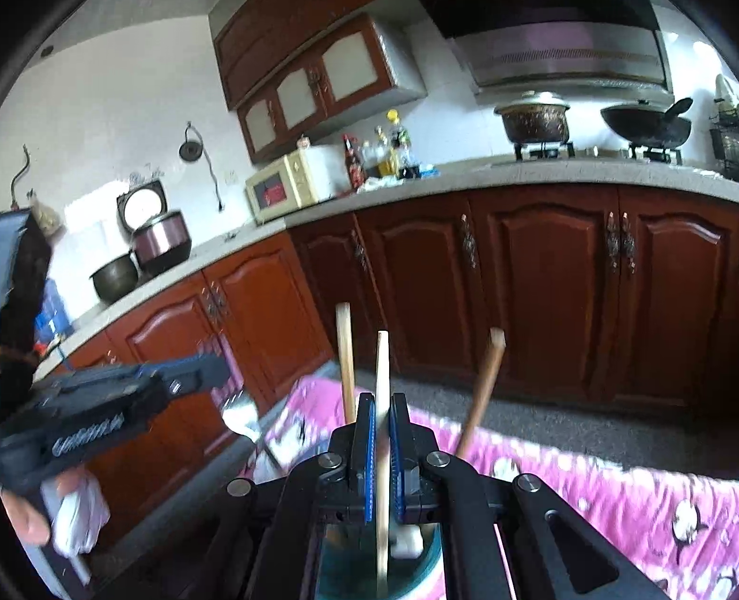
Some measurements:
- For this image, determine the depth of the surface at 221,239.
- 131.5 cm
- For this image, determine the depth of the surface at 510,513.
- 5.5 cm
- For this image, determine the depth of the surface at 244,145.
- 153.3 cm
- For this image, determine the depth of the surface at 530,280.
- 70.2 cm
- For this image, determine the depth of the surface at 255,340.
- 111.6 cm
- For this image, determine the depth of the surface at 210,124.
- 133.3 cm
